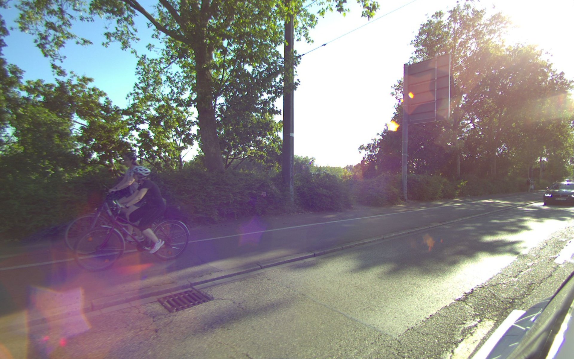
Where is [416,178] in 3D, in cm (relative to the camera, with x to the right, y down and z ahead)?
(843, 14, 1868)

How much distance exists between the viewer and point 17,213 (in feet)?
19.9

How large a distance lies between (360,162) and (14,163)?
2346cm

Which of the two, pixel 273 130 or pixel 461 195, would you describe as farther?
pixel 461 195

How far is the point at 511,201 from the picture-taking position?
1769cm

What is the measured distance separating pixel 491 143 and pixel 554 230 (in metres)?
31.9

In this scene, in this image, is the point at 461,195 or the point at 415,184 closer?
the point at 415,184

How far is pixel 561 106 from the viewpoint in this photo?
95.6ft

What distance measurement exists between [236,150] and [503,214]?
1240 centimetres

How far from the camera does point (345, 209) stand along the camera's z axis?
12.4 m

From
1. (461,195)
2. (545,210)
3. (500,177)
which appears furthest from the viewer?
(500,177)

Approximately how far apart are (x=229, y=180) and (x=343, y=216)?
4163 millimetres

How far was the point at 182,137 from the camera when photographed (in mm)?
17912

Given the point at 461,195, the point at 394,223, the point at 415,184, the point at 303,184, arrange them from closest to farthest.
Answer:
the point at 394,223 < the point at 303,184 < the point at 415,184 < the point at 461,195

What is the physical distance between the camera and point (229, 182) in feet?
30.4

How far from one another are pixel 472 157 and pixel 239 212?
96.9ft

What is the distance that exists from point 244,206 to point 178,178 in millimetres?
2137

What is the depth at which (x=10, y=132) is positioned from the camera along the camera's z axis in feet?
28.4

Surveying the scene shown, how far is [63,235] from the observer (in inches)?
247

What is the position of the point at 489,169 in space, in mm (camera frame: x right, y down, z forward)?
(24425, -710, 35128)

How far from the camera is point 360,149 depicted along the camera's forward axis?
26866 millimetres

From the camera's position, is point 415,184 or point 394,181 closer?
point 394,181

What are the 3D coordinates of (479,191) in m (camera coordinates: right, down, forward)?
(16.53, 1.22, 25.02)
